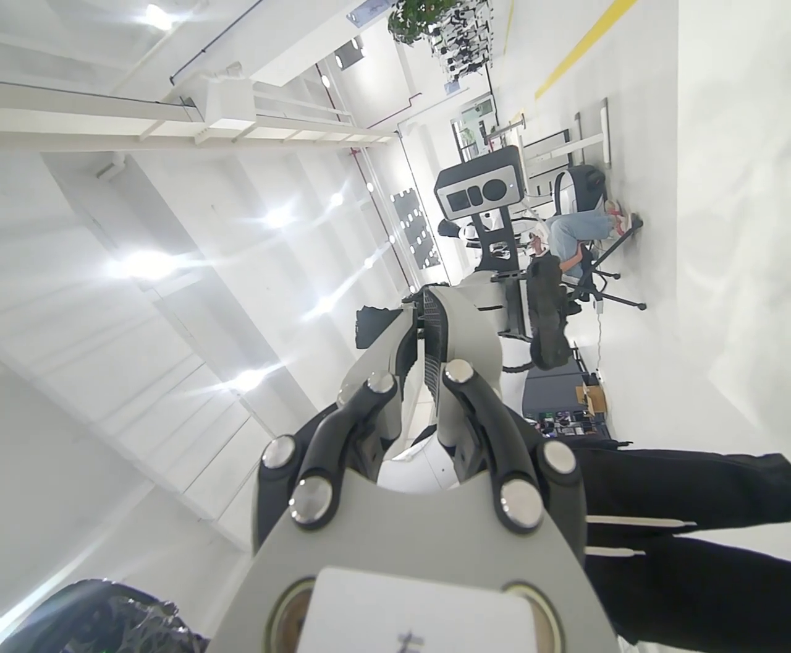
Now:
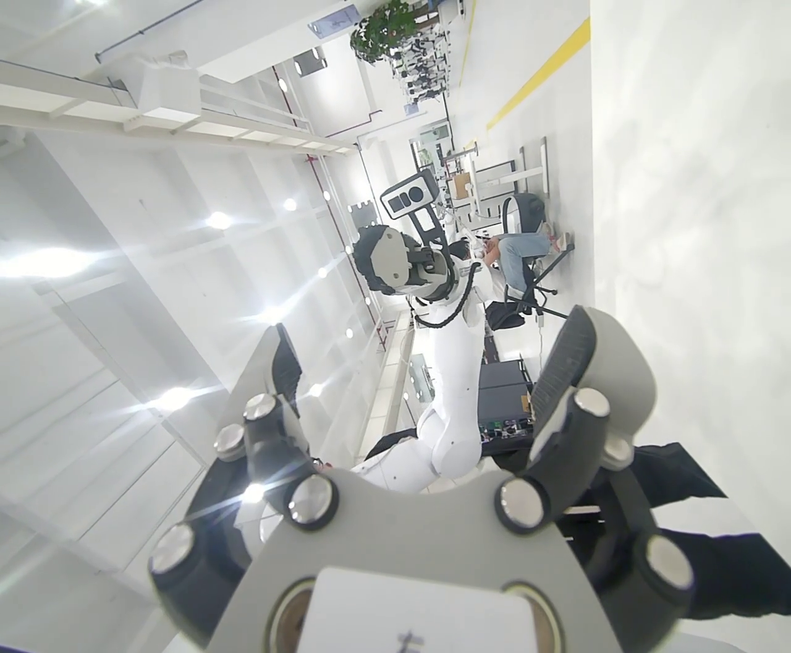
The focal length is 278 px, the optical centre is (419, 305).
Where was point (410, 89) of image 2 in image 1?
[450, 65]
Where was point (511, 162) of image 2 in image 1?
[565, 131]
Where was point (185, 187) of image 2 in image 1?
[247, 190]
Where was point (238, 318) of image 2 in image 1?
[296, 309]
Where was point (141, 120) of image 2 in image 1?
[208, 132]
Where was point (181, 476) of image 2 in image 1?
[257, 446]
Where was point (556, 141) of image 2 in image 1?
[619, 102]
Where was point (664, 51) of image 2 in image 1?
out of view
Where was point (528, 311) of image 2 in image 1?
[585, 298]
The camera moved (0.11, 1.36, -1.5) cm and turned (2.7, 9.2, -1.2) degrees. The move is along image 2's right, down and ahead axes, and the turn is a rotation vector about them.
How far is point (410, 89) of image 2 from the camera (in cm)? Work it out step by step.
In image 1: (450, 65)
Lens distortion: small
Without the rotation = (450, 65) rotated by (-2.7, -9.2, 1.2) degrees = (410, 89)
Shift in x = 410 - 410 = 0 px, too small to triangulate
Depth ≈ 590.3 cm
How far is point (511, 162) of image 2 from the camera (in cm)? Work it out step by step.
In image 1: (565, 131)
Lens distortion: small
Without the rotation = (565, 131) rotated by (-2.7, -9.2, 1.2) degrees = (512, 162)
Shift in x = 512 - 511 = 1 px, too small to triangulate
Depth ≈ 326.2 cm
